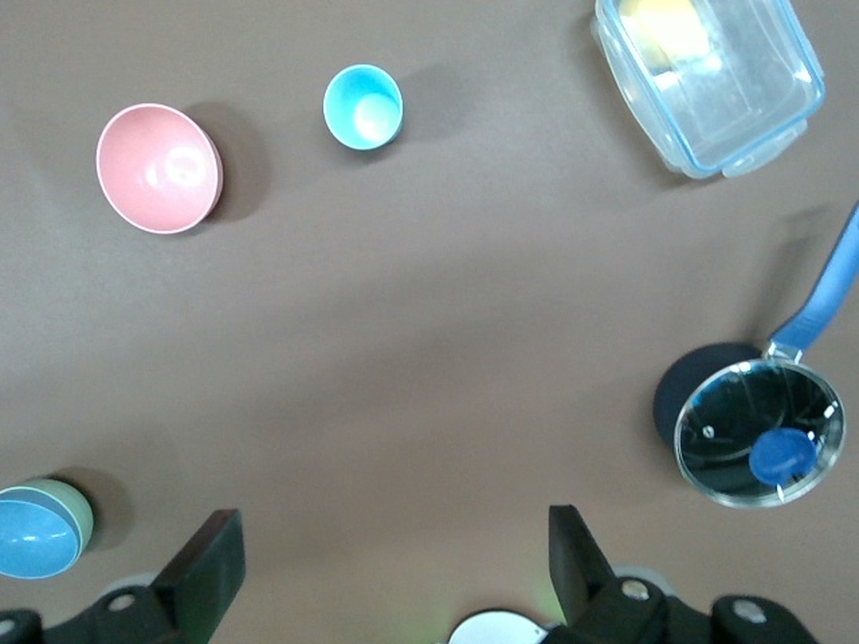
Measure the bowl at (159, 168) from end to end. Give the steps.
Actual span ≈ 13.1 cm
Opposite edges: (116, 209), (199, 126)
Span in pixels = √((199 − 116)² + (209 − 126)²) = 117 px
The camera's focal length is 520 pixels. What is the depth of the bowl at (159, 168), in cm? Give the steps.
Distance = focal length × actual span ÷ span in pixels = 520 × 13.1 ÷ 117 = 58.2 cm
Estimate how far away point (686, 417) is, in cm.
53.5
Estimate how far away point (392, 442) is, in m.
0.67
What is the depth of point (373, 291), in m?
0.62
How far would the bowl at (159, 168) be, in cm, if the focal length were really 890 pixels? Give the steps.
Distance = focal length × actual span ÷ span in pixels = 890 × 13.1 ÷ 117 = 99.6 cm
